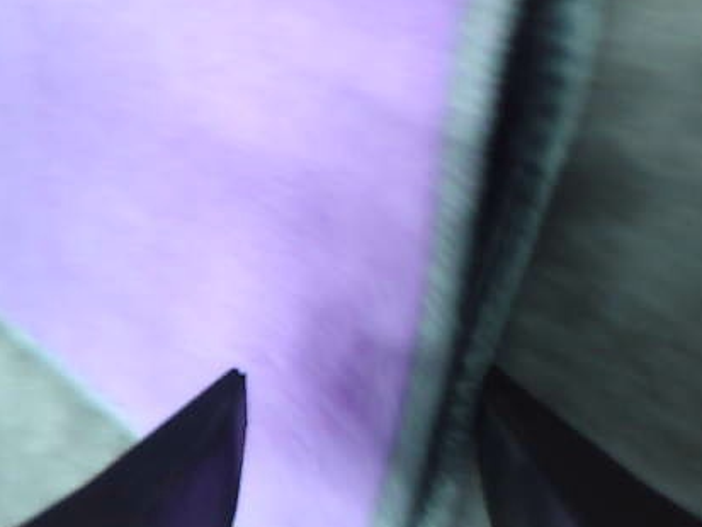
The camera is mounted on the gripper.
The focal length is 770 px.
Give me the range from the camera to the point at column 87, row 371. Report lengths in m. Leave out the unit.
=> 0.190
how far between the point at column 145, row 135 and the point at column 602, row 466
Report lengths in m. Leave out the unit.
=> 0.112
Distance of the point at column 107, row 16 from camera < 0.27m? Answer yes or no.
=> yes
Give me the range from the camera to the point at column 602, row 466. Report lengths in m. Leave out the unit.
=> 0.093
Camera distance of the point at column 206, row 247 (m)? Leave out the unit.
=> 0.153
